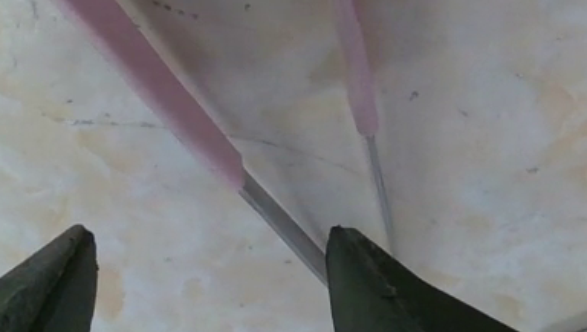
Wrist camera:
The point at <149, 66> — depth? Roughly is fine. Reply in plain English. Looks like 0.16 m.
Distance of the point at <355, 146> from the lens? Roughly is fine. Reply in plain English. Depth: 0.19 m.
Say which is more distant from the camera: the point at <90, 240> or the point at <445, 162>. Reply in plain English. The point at <445, 162> is further.
